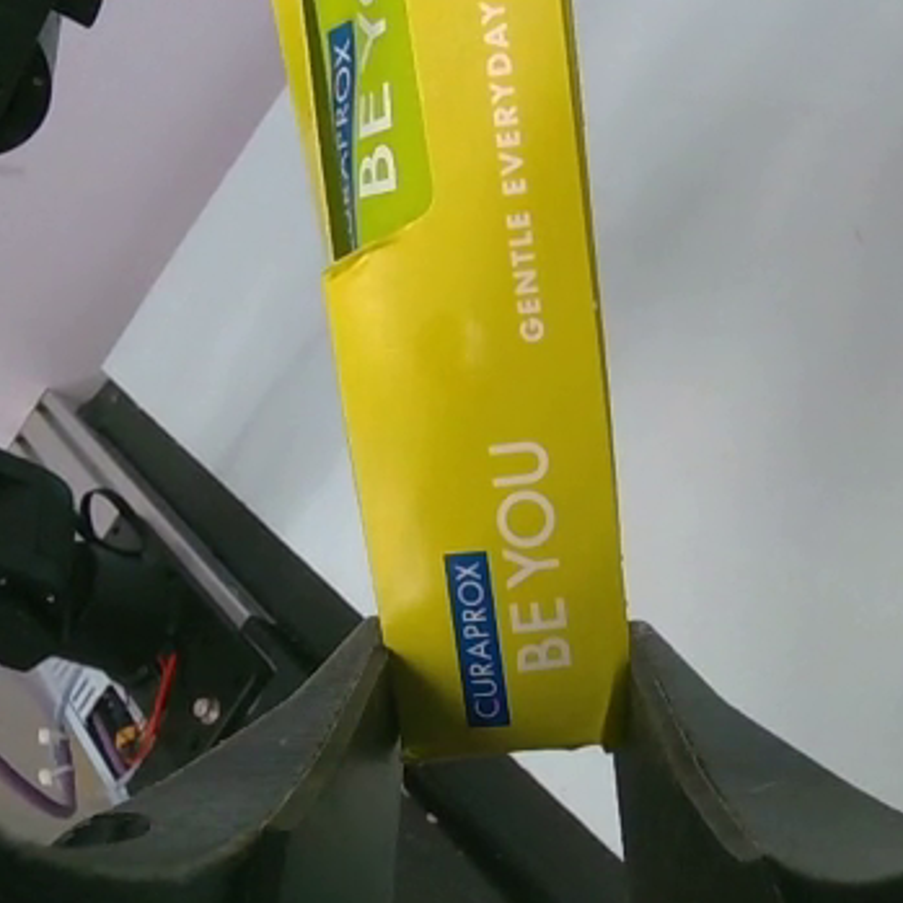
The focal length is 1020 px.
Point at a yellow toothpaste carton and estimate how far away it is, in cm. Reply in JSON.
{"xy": [423, 14], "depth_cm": 10.9}
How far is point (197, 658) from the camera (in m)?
0.55
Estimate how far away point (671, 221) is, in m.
0.47
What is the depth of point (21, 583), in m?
0.47
